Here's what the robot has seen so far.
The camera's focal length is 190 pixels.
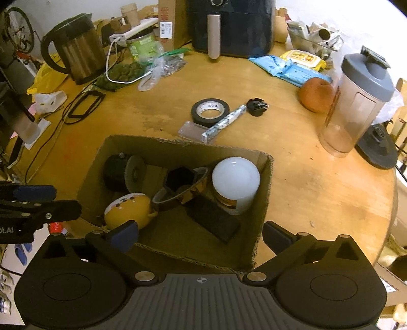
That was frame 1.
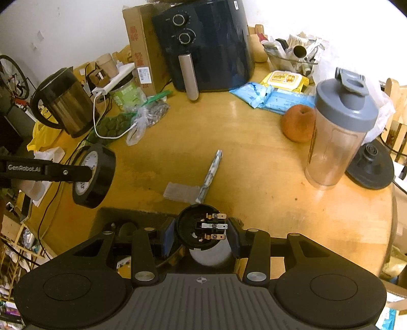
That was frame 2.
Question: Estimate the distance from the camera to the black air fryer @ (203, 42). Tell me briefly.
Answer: Depth: 40.1 cm.

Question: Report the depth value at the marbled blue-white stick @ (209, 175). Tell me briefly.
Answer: Estimated at 34.9 cm.

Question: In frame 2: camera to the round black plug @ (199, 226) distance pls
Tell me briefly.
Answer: 14.2 cm, roughly.

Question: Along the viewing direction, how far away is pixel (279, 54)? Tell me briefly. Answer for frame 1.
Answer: 49.9 cm from the camera.

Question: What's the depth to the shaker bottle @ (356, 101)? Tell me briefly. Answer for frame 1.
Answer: Roughly 18.7 cm.

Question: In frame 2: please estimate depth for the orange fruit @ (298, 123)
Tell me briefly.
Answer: About 32.3 cm from the camera.

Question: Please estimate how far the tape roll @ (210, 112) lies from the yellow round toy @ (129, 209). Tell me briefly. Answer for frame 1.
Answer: 24.9 cm or so.

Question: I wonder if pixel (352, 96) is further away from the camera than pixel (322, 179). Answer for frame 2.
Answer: no

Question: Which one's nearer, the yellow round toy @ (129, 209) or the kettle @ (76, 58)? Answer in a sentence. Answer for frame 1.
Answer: The yellow round toy is in front.

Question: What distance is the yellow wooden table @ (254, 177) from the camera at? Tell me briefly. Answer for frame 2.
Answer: Close to 34.2 cm.

